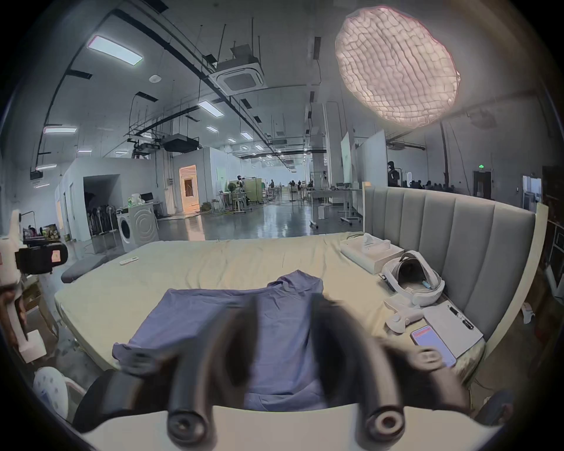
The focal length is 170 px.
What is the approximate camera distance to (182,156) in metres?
6.368

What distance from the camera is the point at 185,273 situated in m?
0.734

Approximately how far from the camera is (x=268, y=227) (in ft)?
11.845

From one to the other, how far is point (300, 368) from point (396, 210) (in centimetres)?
80.5

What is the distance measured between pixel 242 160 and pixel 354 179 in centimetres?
504.3

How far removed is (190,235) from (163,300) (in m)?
3.446

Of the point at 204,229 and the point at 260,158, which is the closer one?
the point at 204,229

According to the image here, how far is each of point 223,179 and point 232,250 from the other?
22.296 feet

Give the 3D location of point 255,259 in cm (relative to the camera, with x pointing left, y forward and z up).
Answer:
(14.6, 88.7, -18.4)

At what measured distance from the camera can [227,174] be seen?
6985mm

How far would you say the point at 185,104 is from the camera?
12.890 ft

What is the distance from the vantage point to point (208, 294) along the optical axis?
0.557 metres

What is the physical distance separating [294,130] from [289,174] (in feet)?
7.061

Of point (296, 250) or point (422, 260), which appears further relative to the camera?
point (296, 250)

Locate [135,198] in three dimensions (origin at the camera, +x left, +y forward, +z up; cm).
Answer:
(264.1, 223.8, 48.6)

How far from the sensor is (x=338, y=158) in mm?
5376

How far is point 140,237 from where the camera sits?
7.060 ft

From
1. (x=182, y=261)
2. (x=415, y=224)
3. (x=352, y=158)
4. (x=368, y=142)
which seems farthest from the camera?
(x=352, y=158)

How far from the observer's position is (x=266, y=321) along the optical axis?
44.4cm

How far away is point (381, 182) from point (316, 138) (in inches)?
188.50

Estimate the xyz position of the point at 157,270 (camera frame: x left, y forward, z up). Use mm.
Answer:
(704, 756, -252)

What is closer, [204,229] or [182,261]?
[182,261]

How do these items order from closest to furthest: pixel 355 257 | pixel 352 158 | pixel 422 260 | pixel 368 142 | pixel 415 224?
pixel 422 260 → pixel 415 224 → pixel 355 257 → pixel 368 142 → pixel 352 158
